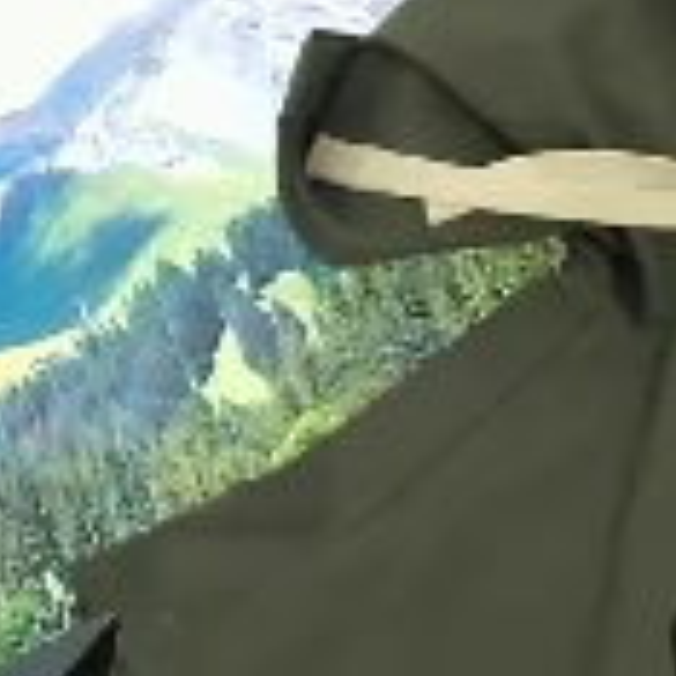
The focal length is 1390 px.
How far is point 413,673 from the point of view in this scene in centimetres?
43.5

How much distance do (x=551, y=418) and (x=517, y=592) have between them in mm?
60

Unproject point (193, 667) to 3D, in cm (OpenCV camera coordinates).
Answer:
(-4.7, 10.6, 44.2)

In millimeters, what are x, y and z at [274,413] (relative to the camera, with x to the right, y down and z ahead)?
(-22, 26, 475)

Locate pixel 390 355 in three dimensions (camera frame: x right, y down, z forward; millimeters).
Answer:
(18, 6, 479)

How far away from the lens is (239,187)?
513 millimetres

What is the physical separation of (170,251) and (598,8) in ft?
0.561

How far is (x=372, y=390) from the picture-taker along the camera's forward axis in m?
0.474

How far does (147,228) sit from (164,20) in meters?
0.092

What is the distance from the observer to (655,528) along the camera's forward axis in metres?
0.446

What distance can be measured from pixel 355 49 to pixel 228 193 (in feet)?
0.246

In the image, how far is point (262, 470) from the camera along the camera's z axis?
0.467 m

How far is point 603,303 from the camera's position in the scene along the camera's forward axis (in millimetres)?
477

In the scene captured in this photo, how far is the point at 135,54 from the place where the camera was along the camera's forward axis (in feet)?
1.782

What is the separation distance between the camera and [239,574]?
1.485ft

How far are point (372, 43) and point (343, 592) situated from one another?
0.181 metres

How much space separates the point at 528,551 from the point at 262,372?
0.362 ft

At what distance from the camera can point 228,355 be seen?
0.486m
